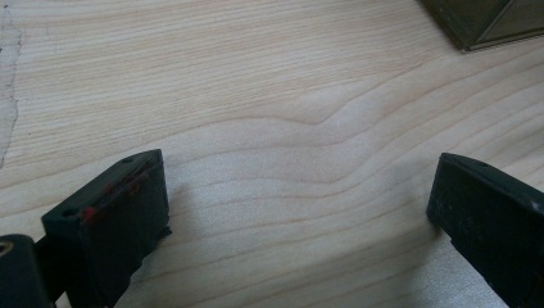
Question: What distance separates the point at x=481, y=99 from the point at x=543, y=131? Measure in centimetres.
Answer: 3.4

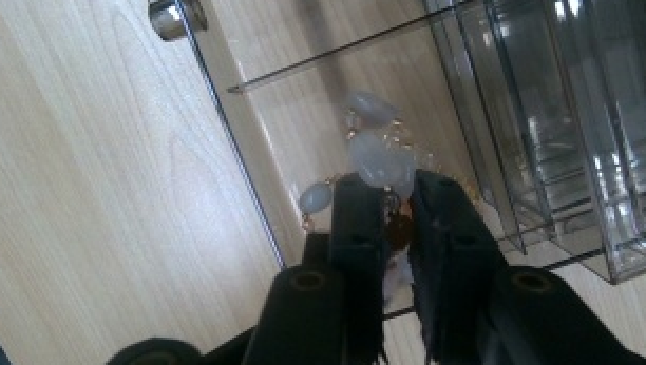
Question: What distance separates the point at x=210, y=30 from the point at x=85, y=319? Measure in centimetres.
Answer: 15.4

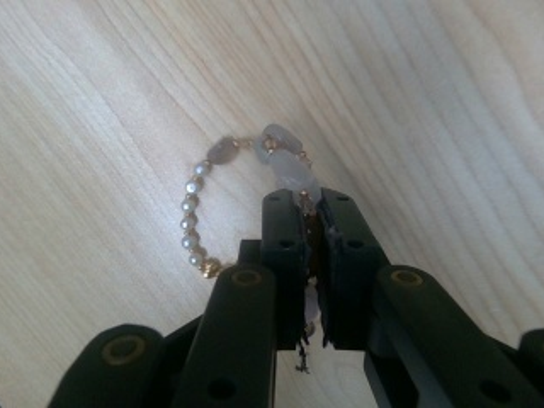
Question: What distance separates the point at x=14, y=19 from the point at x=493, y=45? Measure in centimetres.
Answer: 17.0

